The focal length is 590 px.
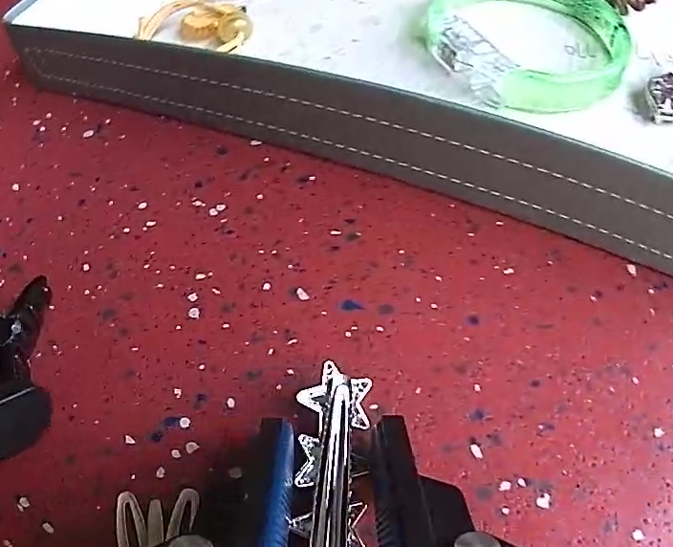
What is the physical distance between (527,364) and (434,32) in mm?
123

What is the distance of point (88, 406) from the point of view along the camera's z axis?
0.466 ft

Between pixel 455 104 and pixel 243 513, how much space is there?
104mm

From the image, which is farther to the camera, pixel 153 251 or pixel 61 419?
pixel 153 251

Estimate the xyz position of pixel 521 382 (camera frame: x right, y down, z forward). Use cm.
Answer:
(4.5, 2.6, 13.6)

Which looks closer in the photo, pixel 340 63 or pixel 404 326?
pixel 404 326

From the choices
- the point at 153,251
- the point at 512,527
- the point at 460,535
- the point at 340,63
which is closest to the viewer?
the point at 460,535

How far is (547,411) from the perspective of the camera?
0.13 metres

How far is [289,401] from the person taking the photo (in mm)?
140

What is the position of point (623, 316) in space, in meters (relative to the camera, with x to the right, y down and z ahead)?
(0.076, 0.011, 0.143)

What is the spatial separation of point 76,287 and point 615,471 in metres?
0.15

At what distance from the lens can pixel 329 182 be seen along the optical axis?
0.576 feet

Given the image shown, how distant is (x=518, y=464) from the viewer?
4.95 inches

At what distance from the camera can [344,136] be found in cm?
16.5

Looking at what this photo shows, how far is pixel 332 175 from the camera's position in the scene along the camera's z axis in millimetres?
177

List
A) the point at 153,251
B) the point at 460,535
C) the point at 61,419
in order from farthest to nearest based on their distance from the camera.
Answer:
the point at 153,251 → the point at 61,419 → the point at 460,535

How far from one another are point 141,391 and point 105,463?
0.02 meters

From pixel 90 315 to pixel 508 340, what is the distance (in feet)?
0.38

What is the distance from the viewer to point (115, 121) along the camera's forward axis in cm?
20.3

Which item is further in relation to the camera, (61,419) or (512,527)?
(61,419)

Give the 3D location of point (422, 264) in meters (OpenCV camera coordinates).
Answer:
(0.023, -0.002, 0.157)

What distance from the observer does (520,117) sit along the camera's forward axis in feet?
0.59

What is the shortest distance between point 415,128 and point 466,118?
16 millimetres
